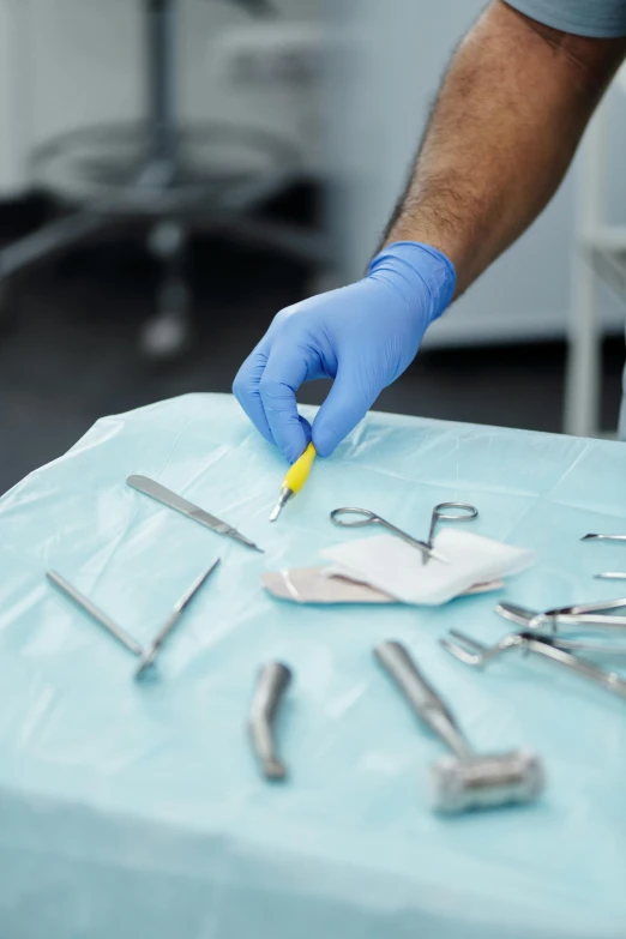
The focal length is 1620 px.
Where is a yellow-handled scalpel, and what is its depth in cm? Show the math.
Location: (294, 480)
Opposite edges: (270, 521), (313, 446)
Size in pixels = sqrt((313 - 270)^2 + (521 - 446)^2) = 86 px
Real size: about 5.4 cm
Depth = focal length * real size / size in pixels = 1620 * 5.4 / 86 = 101.7 cm
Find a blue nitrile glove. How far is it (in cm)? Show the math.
Location: (343, 347)
Opposite edges: (257, 426), (444, 256)
Size in pixels = sqrt((444 - 257)^2 + (426 - 256)^2) = 253 px
Real size: about 17.4 cm
Depth = focal length * real size / size in pixels = 1620 * 17.4 / 253 = 111.4 cm
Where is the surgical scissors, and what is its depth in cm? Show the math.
Location: (386, 524)
Opposite edges: (333, 509), (446, 558)
Size in pixels = sqrt((446 - 333)^2 + (558 - 509)^2) = 123 px
Real size: about 7.5 cm
Depth = focal length * real size / size in pixels = 1620 * 7.5 / 123 = 98.8 cm
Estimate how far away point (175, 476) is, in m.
1.042
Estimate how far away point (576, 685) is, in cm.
81.9
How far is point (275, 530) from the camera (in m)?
0.973
